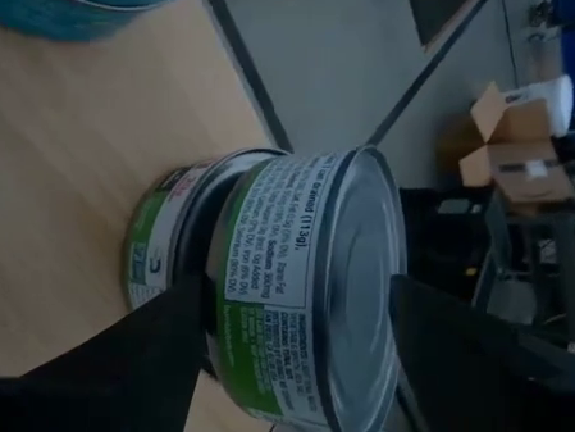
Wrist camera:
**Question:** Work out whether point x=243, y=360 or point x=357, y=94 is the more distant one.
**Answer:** Point x=357, y=94.

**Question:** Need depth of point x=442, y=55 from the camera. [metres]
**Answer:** 2.96 metres.

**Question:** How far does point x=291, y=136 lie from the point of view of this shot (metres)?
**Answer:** 1.75 metres.

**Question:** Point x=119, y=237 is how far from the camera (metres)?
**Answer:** 0.14 metres.

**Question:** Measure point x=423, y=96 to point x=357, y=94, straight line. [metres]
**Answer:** 0.80 metres.

